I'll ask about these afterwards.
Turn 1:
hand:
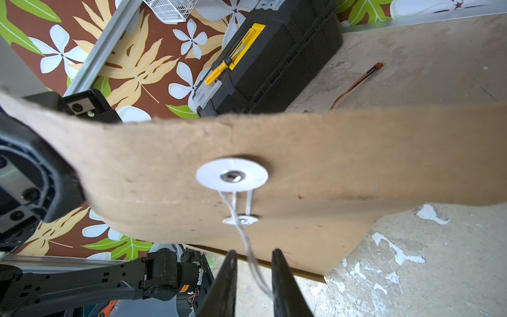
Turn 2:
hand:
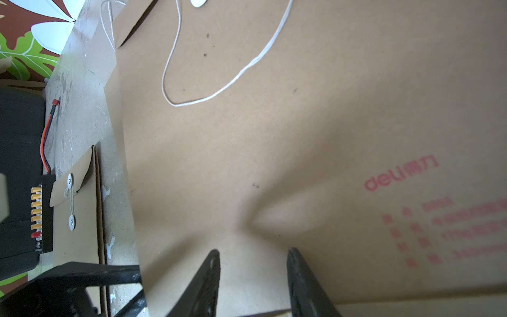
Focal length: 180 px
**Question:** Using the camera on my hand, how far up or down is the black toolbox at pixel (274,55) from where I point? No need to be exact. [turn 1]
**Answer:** up 10 centimeters

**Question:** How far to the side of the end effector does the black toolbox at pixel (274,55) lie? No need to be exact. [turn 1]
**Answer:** right 5 centimeters

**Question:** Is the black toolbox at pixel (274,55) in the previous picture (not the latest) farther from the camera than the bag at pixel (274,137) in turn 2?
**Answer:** yes

